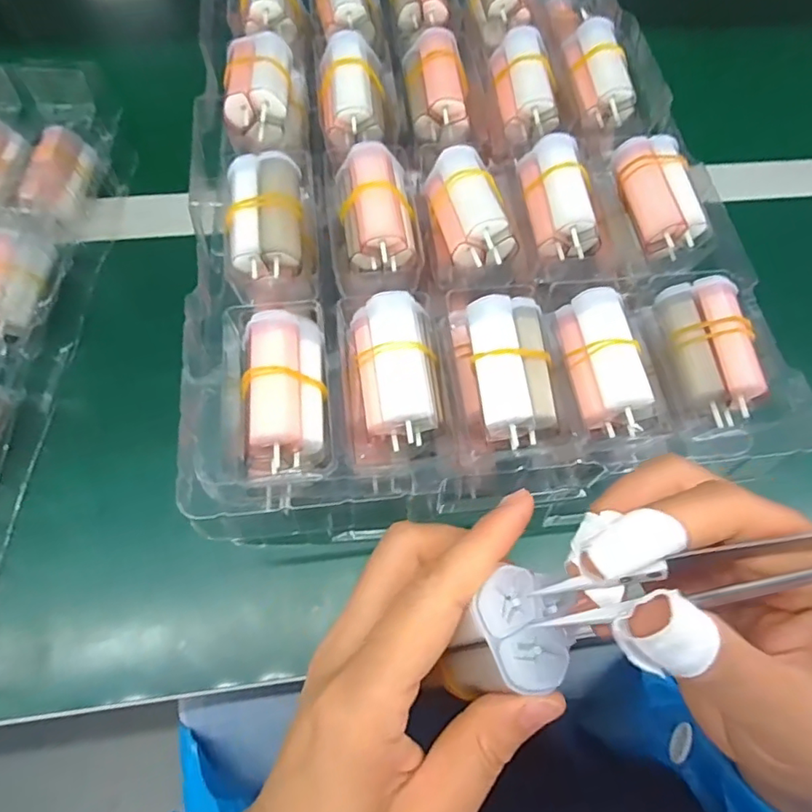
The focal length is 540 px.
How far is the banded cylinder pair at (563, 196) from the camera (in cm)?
29.1
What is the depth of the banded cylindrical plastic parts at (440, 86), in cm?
32.0
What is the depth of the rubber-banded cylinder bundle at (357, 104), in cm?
31.4
